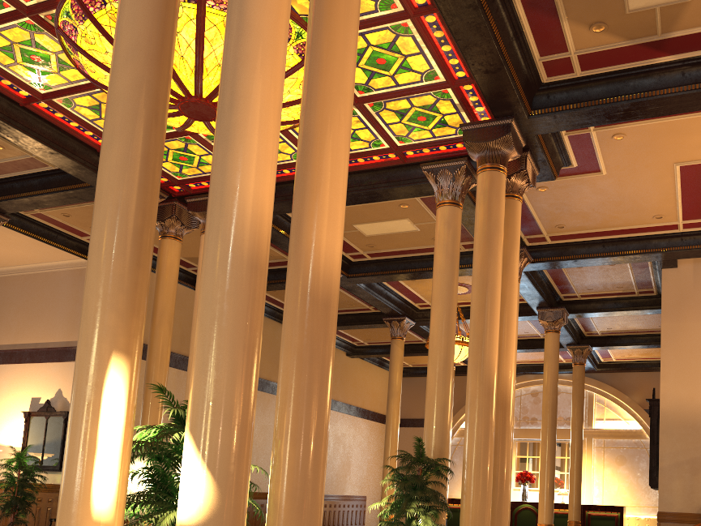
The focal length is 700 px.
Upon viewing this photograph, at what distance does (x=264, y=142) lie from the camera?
410 centimetres

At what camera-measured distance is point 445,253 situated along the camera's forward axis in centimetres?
956

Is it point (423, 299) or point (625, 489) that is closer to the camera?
point (423, 299)

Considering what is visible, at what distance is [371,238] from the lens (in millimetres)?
13706

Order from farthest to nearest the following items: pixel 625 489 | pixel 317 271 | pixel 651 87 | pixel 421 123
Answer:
pixel 625 489, pixel 421 123, pixel 651 87, pixel 317 271

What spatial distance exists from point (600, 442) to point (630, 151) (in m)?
15.7

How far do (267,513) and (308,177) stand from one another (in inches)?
85.3

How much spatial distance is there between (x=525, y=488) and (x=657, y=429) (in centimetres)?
952

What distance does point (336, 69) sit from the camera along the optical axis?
505 cm

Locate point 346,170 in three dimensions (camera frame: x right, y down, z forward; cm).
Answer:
(-3, -60, 494)

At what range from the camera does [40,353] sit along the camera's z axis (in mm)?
16459

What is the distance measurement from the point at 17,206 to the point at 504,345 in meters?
8.64

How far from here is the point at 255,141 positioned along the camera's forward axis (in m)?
4.07

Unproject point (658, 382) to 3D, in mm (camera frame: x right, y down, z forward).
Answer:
(10407, 3874, 22677)

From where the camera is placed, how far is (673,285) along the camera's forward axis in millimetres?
12927

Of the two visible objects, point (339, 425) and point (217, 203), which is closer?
point (217, 203)

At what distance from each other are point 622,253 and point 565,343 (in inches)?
289

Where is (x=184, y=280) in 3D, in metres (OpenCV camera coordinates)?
(-3.73, 0.44, 16.56)

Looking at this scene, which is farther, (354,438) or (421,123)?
(354,438)

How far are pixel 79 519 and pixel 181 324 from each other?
42.1ft

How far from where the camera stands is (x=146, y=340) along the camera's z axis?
50.3 feet

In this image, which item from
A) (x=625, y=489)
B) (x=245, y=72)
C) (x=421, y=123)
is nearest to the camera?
(x=245, y=72)

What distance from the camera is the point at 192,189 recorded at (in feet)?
39.9
